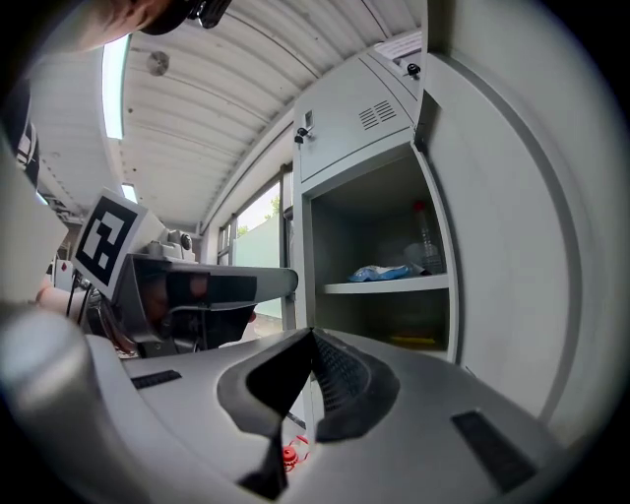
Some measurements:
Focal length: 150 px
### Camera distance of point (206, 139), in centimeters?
Approx. 133.6 centimeters

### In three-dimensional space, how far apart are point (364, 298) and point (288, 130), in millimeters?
Approx. 1639 millimeters

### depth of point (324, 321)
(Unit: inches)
Approx. 12.6 inches

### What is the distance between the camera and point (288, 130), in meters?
Approx. 1.233 meters

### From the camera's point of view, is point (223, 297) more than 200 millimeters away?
No

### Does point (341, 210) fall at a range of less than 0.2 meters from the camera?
No

